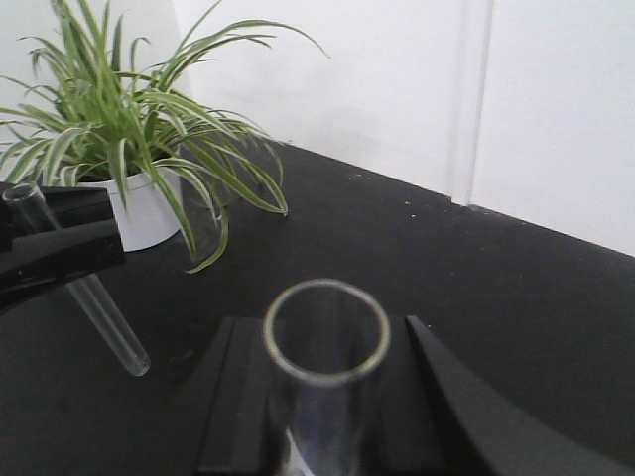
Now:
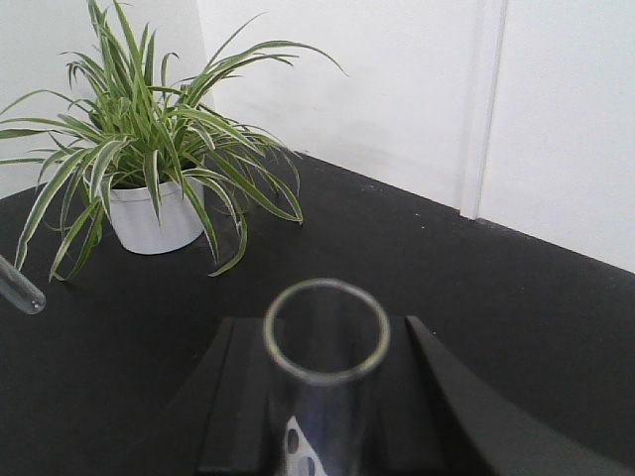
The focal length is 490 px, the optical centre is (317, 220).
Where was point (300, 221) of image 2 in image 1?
[284, 213]
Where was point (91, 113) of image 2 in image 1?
[56, 103]
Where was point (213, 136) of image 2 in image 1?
[187, 123]
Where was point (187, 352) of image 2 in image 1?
[164, 357]
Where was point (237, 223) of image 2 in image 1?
[216, 216]
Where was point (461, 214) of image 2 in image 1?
[453, 201]
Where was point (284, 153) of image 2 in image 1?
[265, 141]
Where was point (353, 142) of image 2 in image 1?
[338, 128]
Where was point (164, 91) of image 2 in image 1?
[133, 77]
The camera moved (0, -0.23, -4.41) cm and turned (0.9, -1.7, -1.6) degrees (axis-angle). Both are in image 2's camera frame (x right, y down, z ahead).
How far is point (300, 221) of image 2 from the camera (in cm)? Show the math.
In image 1: (284, 213)
Lens distortion: small
Corrected for the turn = (284, 213) rotated by (-0.9, 1.7, 1.6) degrees = (299, 220)
Shift in x = 299 - 300 = -1 px, too small to triangulate
Depth by eye ≈ 84.1 cm
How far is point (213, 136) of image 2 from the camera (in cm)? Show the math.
In image 1: (187, 123)
Lens distortion: small
Corrected for the turn = (187, 123) rotated by (-0.9, 1.7, 1.6) degrees = (205, 128)
Shift in x = 205 - 213 = -8 px, too small to triangulate
Depth by eye ≈ 71.6 cm
